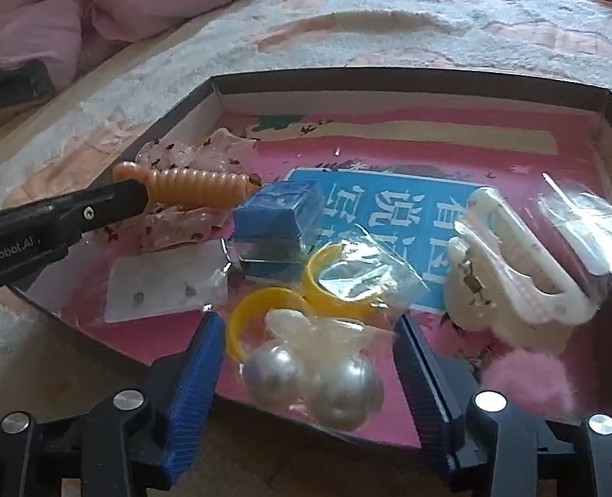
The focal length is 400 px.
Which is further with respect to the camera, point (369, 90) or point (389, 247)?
point (369, 90)

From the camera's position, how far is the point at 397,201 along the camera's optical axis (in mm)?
201

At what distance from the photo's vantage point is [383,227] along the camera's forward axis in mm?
192

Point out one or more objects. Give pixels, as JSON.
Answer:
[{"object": "yellow rings", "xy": [287, 298]}]

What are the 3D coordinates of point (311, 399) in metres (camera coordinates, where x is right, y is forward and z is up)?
(0.002, 0.108, -0.043)

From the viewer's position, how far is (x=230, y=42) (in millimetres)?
467

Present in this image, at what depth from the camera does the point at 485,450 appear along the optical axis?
6.5 cm

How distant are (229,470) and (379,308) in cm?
8.5

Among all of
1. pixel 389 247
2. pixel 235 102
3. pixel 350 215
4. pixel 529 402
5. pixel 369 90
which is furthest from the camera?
pixel 235 102

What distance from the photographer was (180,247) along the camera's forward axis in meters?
0.193

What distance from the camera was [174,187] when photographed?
0.189 metres

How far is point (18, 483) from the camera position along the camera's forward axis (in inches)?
1.86

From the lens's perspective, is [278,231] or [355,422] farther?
[278,231]

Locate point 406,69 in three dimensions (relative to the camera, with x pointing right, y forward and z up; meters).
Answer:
(0.068, 0.243, 0.119)

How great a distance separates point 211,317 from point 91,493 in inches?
2.57

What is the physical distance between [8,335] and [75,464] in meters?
0.184

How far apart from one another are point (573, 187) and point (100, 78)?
0.609 meters

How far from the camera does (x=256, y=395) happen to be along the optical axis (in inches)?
4.42
